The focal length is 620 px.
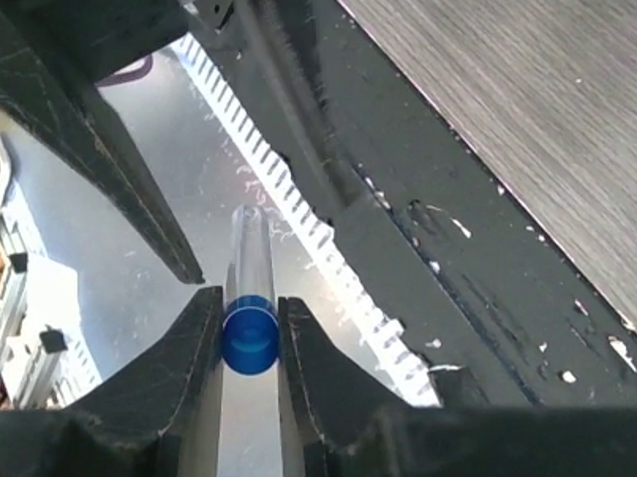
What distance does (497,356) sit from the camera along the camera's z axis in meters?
0.326

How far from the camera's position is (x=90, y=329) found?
652 millimetres

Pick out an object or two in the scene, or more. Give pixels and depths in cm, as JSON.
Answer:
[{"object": "blue cap", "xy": [250, 337], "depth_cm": 13.1}]

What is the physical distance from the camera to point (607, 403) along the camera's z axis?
0.294 m

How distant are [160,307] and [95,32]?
0.398 meters

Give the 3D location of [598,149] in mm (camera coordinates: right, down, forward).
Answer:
(123, -40, 284)

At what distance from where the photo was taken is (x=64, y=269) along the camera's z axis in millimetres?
682

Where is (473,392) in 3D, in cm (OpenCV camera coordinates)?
(8.1, 8.1, 33.4)

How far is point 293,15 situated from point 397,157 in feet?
0.677

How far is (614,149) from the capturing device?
280mm

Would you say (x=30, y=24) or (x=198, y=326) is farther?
(x=30, y=24)

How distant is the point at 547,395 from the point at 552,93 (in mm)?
145

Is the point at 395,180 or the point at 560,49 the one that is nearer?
the point at 560,49

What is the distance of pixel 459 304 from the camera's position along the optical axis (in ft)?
1.120

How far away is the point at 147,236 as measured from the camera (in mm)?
176

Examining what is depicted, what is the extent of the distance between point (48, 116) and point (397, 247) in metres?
0.242

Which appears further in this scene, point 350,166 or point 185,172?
point 185,172

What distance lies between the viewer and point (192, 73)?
47.9 cm
